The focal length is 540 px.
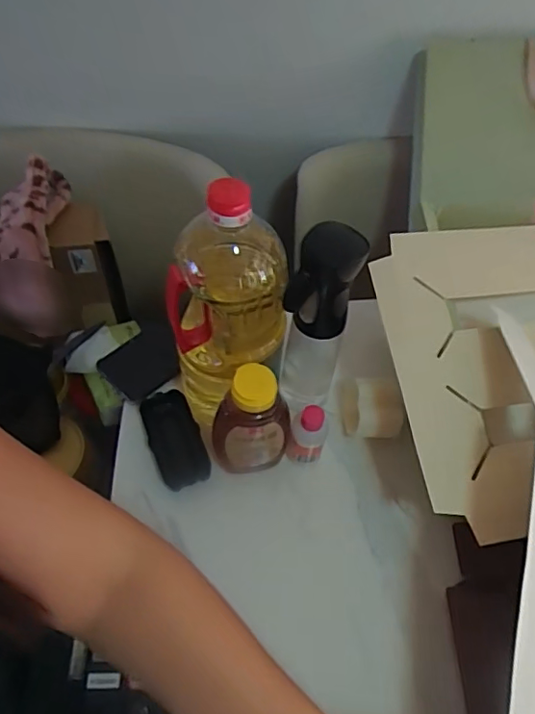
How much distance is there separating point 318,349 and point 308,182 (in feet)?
0.944

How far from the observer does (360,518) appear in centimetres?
57.0

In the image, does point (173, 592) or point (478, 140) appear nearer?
point (173, 592)

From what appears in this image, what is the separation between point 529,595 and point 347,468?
20.6 centimetres

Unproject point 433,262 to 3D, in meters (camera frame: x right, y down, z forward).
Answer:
(0.176, -0.101, 0.573)

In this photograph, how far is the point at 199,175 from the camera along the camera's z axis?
77.4 centimetres

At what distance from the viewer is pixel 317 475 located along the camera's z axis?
0.592 metres

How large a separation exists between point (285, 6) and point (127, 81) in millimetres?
296

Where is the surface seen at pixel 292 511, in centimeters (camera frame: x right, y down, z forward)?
(2.6, 16.2, 56.8)

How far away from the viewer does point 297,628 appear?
0.503m

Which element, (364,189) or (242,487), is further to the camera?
(364,189)

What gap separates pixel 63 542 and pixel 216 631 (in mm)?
122

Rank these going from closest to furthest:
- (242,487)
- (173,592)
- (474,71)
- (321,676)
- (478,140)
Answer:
(173,592) → (321,676) → (242,487) → (474,71) → (478,140)

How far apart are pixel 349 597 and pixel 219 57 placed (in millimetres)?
572

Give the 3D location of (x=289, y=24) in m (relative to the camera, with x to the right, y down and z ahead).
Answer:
(0.019, -0.299, 0.486)

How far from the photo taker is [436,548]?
0.544 metres

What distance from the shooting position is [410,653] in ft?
1.611

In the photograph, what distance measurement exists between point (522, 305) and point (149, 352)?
0.429 meters

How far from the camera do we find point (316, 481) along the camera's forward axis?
1.932 ft

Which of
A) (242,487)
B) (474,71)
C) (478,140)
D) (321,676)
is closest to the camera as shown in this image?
(321,676)

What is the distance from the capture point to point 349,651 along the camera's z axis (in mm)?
491

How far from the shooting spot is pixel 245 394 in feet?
1.570

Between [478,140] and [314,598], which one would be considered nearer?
[314,598]
